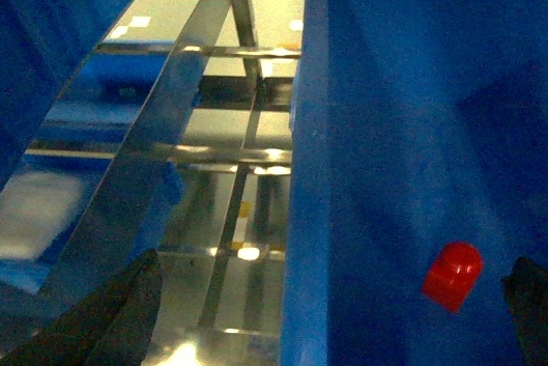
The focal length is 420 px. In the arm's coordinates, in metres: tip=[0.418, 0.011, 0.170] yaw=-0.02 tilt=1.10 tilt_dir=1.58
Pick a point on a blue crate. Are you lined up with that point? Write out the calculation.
Blue crate: at (393, 174)
Spot straight below the gripper: (329, 329)
Offset right in the image ≈ 0.070 m
Offset up in the image ≈ 0.190 m
Image right, in the arm's axes = (cos(yaw), sin(yaw)) = (cos(-0.02), sin(-0.02)) = (1.000, -0.020)
Image up, in the arm's axes = (-sin(yaw), cos(yaw)) = (0.020, 1.000)
Move = offset right × image right + offset up × image up = 0.070 × (1.000, -0.020) + 0.190 × (0.020, 1.000) = (0.074, 0.189) m
New position = tip + move = (0.418, 0.011) + (0.074, 0.189) = (0.492, 0.200) m
Length of the move = √(0.074² + 0.189²) = 0.203 m
Lined up (within 0.02 m)? 0.203 ≥ 0.02, so no
